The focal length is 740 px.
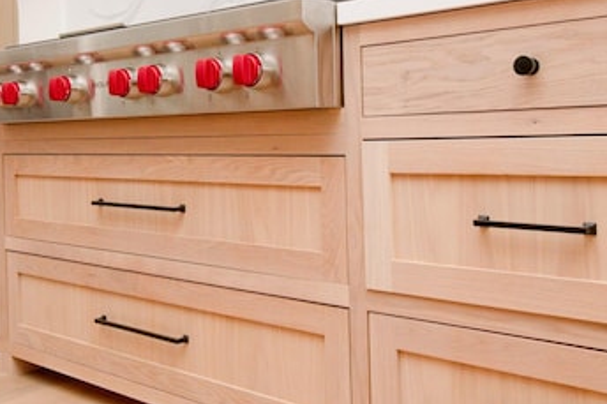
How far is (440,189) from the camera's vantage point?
1146 millimetres

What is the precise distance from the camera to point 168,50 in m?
1.40

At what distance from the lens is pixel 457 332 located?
1.14 m

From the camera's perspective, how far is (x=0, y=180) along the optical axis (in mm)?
1921

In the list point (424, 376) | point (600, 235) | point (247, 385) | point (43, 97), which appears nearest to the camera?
point (600, 235)

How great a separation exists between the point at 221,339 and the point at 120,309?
32 centimetres

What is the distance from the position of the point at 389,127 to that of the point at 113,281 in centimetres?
78

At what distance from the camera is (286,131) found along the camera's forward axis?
1303 mm

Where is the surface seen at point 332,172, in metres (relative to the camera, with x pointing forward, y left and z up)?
(1.25, -0.05, 0.05)

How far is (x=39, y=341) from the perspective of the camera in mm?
1848

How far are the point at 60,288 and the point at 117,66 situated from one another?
60 centimetres

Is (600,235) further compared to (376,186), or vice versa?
(376,186)

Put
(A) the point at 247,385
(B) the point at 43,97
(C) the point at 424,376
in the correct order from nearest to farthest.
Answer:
1. (C) the point at 424,376
2. (A) the point at 247,385
3. (B) the point at 43,97

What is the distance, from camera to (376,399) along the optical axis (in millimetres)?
1232

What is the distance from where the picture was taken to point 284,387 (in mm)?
1353

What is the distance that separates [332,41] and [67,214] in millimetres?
862

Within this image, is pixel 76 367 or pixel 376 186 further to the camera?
pixel 76 367

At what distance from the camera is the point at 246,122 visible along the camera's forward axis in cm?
136

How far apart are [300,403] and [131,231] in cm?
53

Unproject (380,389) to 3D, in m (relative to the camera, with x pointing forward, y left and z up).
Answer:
(1.23, -0.12, -0.30)

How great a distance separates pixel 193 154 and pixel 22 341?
0.82 m

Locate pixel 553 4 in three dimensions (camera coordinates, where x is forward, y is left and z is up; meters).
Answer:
(1.01, -0.33, 0.26)

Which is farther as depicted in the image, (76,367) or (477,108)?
(76,367)
